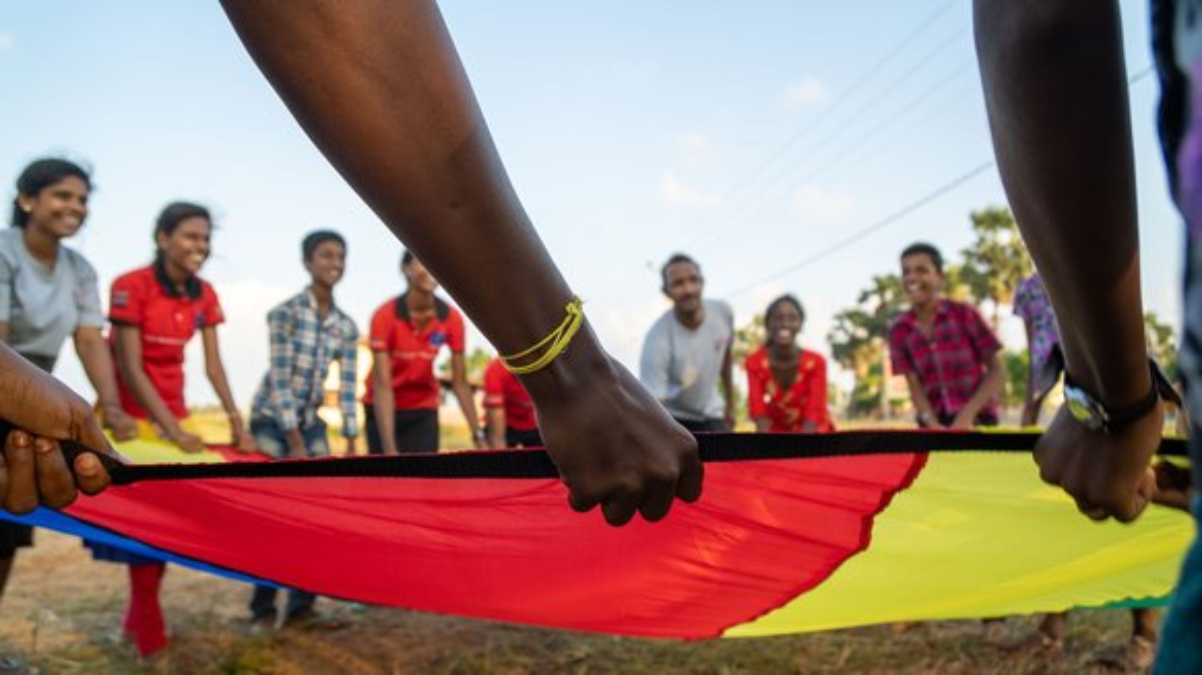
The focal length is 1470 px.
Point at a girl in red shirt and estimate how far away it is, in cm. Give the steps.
Pixel: (160, 376)
Opposite edges: (143, 653), (180, 203)
Span in pixels = √((180 − 143)² + (653 − 203)²) = 452 px
True span ≈ 153.0 cm
Depth = focal length × true span / span in pixels = 1470 × 153.0 / 452 = 497.6 cm
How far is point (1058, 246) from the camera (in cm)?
211.1
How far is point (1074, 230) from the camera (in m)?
2.09
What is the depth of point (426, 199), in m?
1.98
